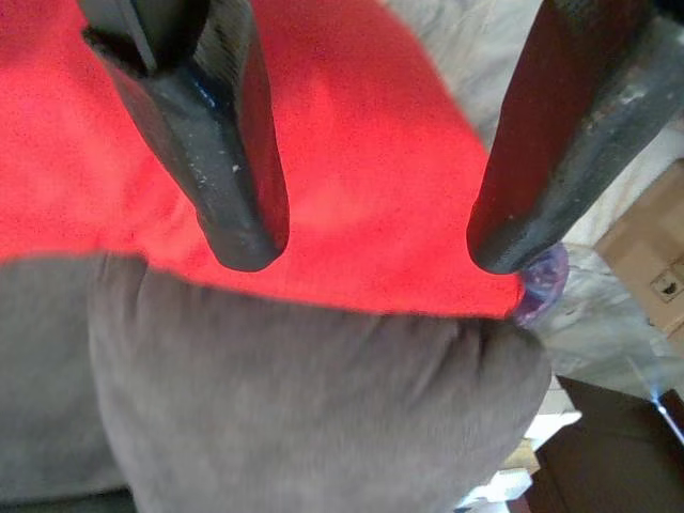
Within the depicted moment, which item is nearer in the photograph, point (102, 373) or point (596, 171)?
point (596, 171)

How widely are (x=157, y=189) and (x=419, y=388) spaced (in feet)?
0.455

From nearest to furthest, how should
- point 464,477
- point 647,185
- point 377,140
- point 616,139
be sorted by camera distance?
point 616,139
point 377,140
point 464,477
point 647,185

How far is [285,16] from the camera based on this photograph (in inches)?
6.40

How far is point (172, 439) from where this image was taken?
0.216m

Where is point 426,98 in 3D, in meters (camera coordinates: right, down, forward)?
(0.035, -0.070, 0.178)

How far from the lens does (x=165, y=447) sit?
225 millimetres

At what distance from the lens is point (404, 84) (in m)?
0.174

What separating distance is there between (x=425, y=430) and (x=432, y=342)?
0.135ft

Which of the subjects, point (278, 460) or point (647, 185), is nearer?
point (278, 460)

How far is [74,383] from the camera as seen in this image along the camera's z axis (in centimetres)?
34.0

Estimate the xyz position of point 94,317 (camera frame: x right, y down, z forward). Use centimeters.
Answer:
(-13.6, 3.0, 22.6)

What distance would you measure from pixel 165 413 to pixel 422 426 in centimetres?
12.6

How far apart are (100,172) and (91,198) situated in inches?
0.44

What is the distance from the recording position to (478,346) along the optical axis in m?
0.205

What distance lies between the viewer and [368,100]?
6.32 inches

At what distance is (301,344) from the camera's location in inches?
7.37

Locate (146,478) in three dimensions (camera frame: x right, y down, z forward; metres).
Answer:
(-0.129, 0.140, 0.270)

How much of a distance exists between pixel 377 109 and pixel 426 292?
0.264ft

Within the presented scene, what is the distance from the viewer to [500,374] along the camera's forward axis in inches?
8.08

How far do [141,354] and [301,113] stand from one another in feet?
0.448

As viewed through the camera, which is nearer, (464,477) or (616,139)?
(616,139)

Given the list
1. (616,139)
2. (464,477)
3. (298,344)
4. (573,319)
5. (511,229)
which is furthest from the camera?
(573,319)
